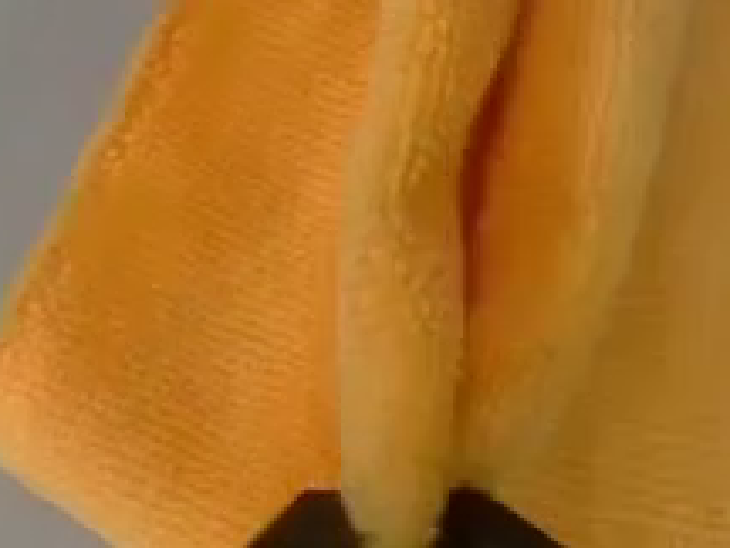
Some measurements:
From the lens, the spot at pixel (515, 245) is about 110 mm away.
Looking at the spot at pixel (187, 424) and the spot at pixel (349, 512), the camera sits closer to the spot at pixel (349, 512).
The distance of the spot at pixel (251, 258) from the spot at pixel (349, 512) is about 43 mm.
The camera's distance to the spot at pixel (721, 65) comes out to 135 mm.
